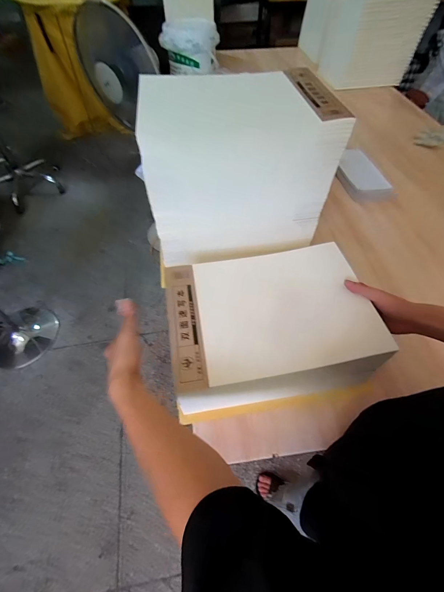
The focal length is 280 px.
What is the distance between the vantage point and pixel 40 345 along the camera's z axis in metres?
1.562

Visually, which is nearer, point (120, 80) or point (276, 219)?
point (276, 219)

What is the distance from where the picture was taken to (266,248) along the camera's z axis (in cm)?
70.1

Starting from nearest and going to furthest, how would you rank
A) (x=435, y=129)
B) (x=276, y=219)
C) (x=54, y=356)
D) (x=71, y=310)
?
(x=276, y=219)
(x=435, y=129)
(x=54, y=356)
(x=71, y=310)

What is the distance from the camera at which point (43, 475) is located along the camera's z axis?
115.0 cm

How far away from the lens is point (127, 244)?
1.904 metres

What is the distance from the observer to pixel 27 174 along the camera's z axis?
2.122 metres

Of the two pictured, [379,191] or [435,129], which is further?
[435,129]

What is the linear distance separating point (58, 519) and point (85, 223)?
1591 millimetres

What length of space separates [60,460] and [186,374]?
1.138 m

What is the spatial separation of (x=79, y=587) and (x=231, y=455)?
3.243 feet

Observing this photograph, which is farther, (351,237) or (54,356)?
(54,356)

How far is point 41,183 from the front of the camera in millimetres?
2175

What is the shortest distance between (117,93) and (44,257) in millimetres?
1212

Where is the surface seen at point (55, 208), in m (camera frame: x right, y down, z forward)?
(-1.238, -0.651, 2.067)

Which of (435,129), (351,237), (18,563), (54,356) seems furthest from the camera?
(54,356)

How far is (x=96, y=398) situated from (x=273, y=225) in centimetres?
119.5

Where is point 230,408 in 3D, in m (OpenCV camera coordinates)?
(0.018, 0.223, 0.553)

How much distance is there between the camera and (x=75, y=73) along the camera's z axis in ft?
7.033

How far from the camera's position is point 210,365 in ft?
1.498

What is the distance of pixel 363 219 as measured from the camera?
3.040ft

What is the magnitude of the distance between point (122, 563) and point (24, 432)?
68.6 cm

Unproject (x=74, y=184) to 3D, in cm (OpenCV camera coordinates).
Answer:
(-122.1, -92.4, 229.3)
